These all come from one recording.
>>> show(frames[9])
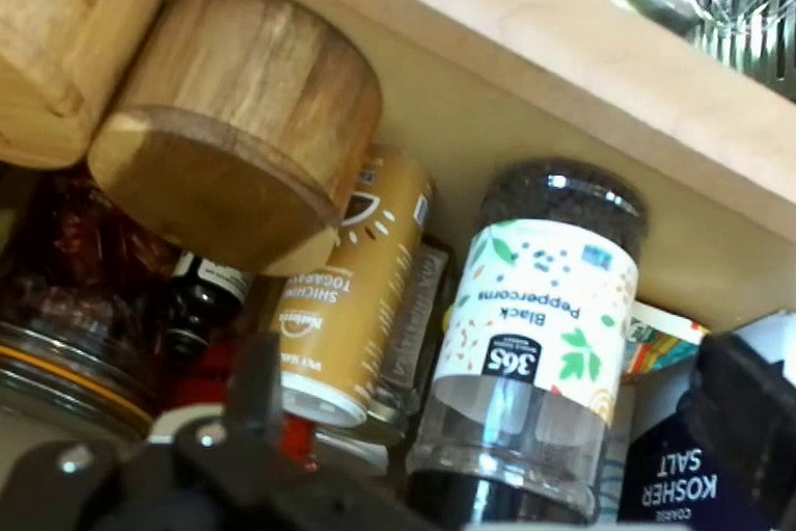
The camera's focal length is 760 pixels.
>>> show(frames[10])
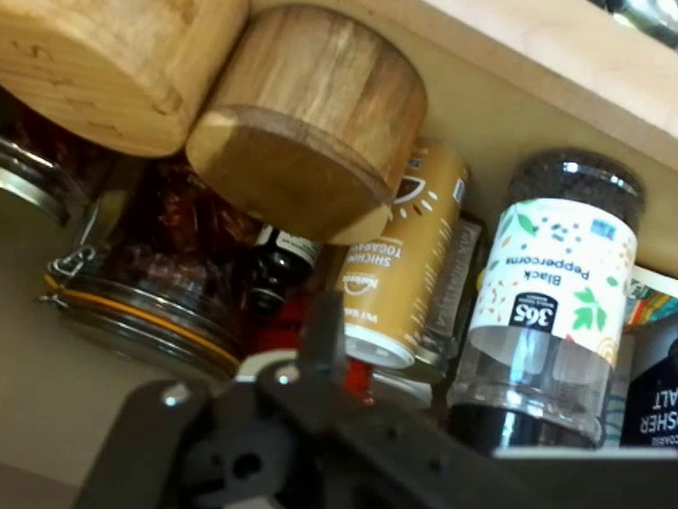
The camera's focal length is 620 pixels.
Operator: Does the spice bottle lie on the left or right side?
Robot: right
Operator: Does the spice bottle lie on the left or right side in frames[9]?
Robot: right
